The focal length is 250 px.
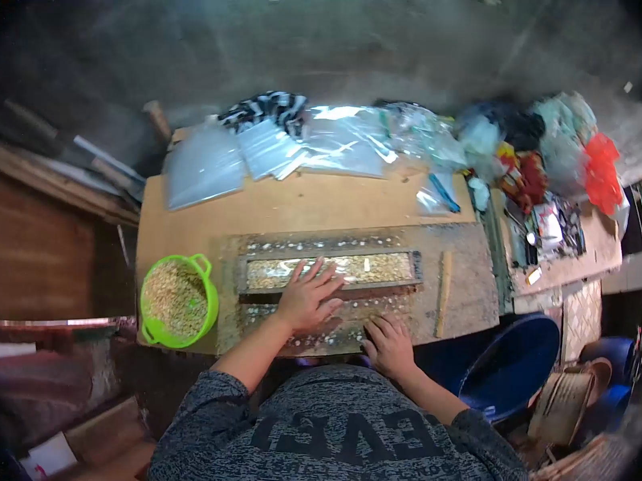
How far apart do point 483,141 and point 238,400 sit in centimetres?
91.7

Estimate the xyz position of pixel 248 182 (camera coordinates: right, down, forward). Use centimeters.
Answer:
(-20.0, -16.1, 64.8)

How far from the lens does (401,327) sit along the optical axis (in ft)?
1.62

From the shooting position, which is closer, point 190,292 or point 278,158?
point 190,292

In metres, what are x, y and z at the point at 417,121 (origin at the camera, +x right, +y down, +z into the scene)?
(0.324, -0.401, 0.719)

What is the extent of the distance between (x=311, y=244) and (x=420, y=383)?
40.1cm

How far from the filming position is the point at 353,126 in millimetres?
689

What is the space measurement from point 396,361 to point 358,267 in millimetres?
220

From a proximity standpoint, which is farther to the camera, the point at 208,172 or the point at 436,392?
the point at 208,172

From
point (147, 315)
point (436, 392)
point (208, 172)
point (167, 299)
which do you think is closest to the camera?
point (436, 392)

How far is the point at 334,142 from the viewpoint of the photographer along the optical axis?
0.67 meters

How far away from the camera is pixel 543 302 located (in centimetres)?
58.3

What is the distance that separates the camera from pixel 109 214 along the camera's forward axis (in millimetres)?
1001

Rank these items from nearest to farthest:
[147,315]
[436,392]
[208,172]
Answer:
[436,392], [147,315], [208,172]

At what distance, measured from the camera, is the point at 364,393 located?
328 mm

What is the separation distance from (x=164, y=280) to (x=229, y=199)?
0.912 ft

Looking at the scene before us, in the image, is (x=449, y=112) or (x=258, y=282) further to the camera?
(x=449, y=112)

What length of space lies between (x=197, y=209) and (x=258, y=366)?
0.46 metres

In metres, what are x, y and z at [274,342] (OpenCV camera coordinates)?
(-0.084, 0.185, 0.415)

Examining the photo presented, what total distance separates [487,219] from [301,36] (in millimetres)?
755

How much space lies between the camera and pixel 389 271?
0.54 meters

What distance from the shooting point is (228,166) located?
0.65 m

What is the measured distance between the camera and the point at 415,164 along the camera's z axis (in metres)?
0.66
